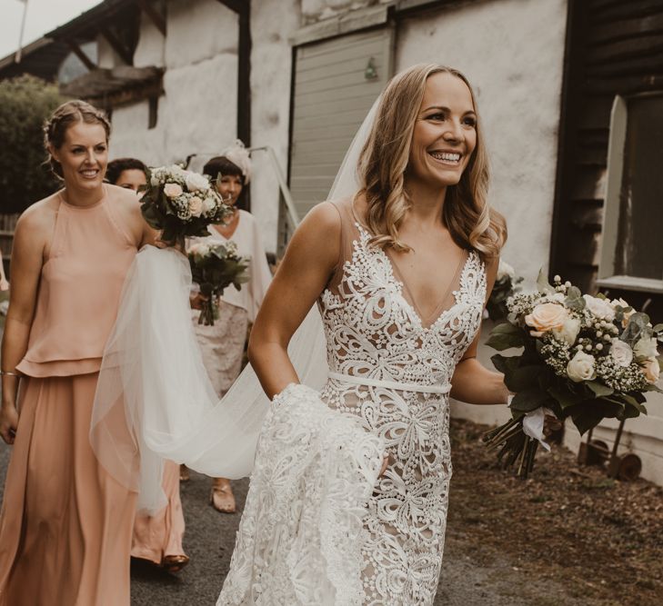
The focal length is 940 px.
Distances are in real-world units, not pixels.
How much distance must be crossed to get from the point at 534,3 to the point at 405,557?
22.0ft

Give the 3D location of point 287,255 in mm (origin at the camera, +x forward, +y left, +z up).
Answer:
(2850, 132, 143)

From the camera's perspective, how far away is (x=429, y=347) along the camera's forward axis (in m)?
2.87

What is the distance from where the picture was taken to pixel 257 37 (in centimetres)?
1348

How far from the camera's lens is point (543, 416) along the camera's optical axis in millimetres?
2941

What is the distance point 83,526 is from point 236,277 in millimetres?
2299

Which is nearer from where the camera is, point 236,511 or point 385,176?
point 385,176

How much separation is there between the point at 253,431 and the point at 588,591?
8.83 ft

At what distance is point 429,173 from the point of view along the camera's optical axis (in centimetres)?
286

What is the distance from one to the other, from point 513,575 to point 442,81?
359cm

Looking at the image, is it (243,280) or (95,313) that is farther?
(243,280)

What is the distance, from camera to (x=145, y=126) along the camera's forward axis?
59.2ft

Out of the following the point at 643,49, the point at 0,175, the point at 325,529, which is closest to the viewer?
the point at 325,529

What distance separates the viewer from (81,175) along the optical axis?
426 centimetres

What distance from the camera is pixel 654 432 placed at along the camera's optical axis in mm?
7105

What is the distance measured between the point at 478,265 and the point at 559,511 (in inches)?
162

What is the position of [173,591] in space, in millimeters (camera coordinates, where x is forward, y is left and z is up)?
(5047, 846, -1541)

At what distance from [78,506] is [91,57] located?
37.6 meters

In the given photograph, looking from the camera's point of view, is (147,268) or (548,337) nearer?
(548,337)

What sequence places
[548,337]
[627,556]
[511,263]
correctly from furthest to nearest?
[511,263] → [627,556] → [548,337]

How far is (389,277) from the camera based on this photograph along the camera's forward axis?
2.86 m

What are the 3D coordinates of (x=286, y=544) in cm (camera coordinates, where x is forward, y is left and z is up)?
(257, 12, -66)

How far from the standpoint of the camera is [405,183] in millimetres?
2986
